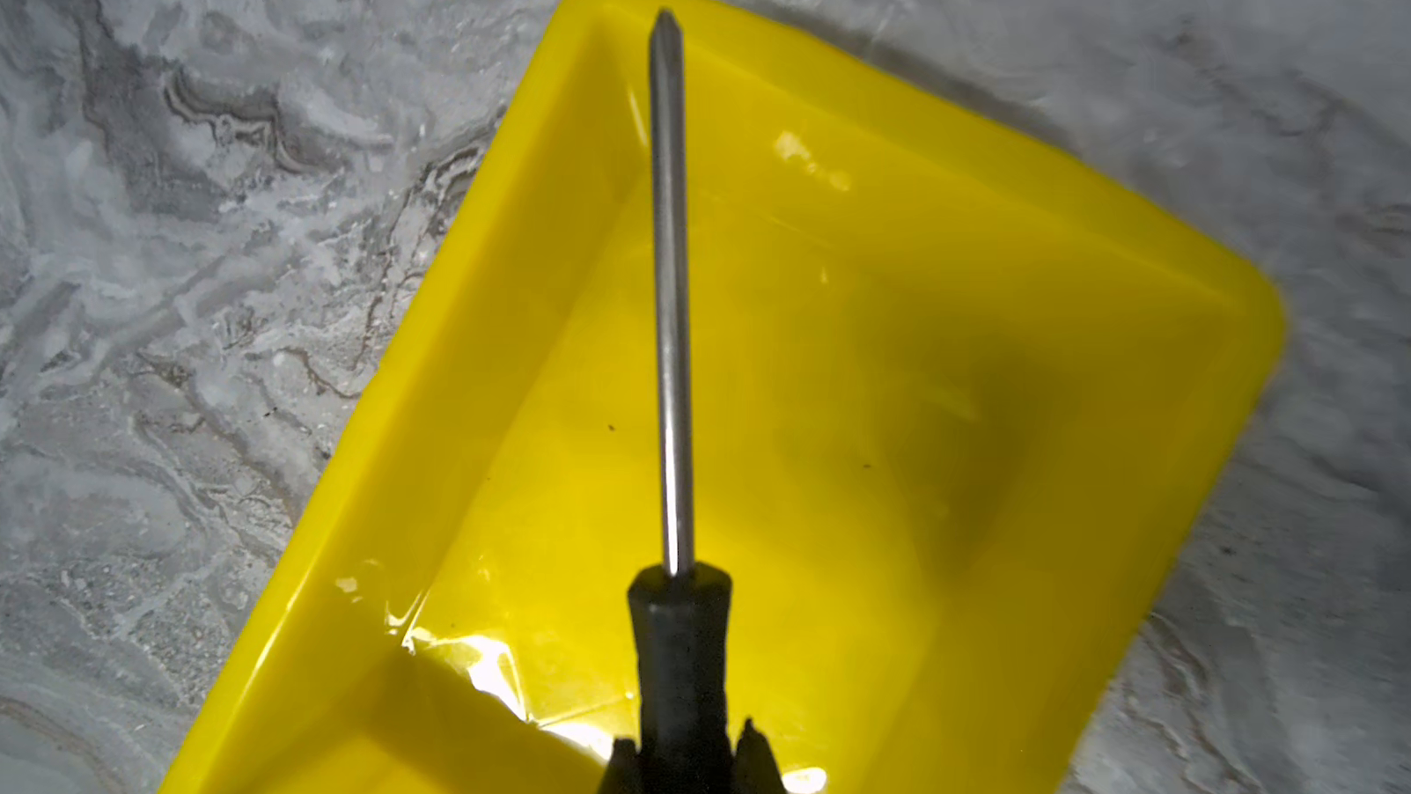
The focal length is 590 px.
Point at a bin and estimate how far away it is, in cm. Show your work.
Pixel: (445, 360)
Edge pixels: (353, 416), (1064, 778)
Apparent size = sqrt((1064 - 353)^2 + (778 - 416)^2) = 798 px
Physical size ≈ 19.3 cm
Distance from the camera = focal length * physical size / apparent size = 590 * 19.3 / 798 = 14.3 cm
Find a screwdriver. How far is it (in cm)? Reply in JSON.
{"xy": [675, 436], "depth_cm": 9.1}
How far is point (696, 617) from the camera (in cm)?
8.4
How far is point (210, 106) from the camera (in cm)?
24.3
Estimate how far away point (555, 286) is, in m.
0.198
